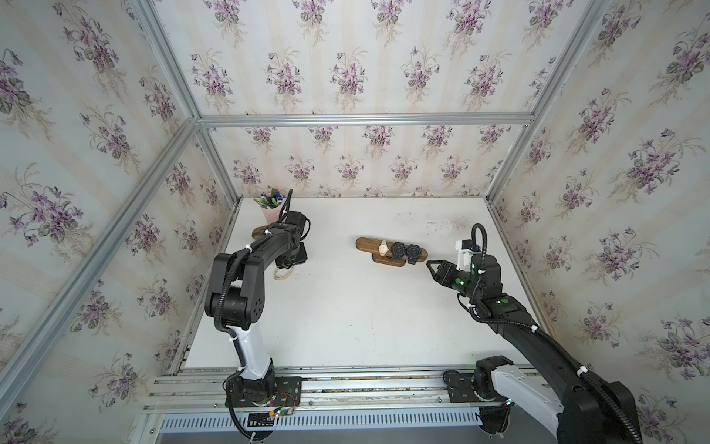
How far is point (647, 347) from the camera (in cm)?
62.8
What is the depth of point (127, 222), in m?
0.64
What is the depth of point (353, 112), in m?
0.97
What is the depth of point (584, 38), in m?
0.76
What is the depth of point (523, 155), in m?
1.06
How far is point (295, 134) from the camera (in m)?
1.02
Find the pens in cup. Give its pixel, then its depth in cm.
(272, 201), 103.4 cm
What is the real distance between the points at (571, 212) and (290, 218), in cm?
86.4
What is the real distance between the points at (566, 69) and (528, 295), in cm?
73.3
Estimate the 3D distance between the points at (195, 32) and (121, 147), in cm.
39.2
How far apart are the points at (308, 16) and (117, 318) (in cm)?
93.3
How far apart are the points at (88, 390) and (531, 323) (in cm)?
94.3
